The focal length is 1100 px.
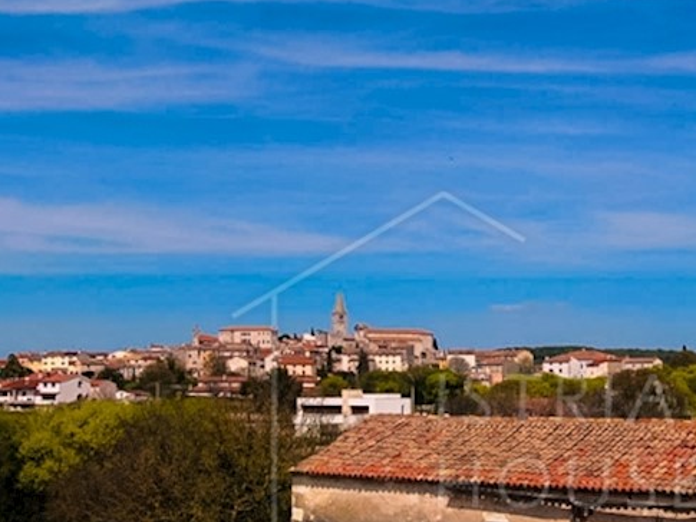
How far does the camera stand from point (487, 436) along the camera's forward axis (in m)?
22.9

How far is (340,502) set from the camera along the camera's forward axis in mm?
23501

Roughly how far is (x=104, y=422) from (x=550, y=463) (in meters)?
22.6

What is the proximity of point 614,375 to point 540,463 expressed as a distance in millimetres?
50536

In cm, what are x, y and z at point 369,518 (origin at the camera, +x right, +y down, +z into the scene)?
(46, 545, 2292)

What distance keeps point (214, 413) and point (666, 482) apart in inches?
540

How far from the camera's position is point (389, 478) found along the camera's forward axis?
22.5 m

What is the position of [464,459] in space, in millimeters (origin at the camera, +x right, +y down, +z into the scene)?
(2369, 4068, 22086)

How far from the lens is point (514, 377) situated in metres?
70.1

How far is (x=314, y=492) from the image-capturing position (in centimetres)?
2399

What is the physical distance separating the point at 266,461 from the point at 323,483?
3.70 metres

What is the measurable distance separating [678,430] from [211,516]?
11124 mm

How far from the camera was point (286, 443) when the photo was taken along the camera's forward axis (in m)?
29.3

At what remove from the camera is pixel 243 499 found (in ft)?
87.1

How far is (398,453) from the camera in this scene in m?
23.4

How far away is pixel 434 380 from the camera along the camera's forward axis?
72376mm

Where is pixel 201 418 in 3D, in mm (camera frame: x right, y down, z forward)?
(-3727, 4110, 28763)

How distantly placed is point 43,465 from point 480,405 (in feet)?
57.7
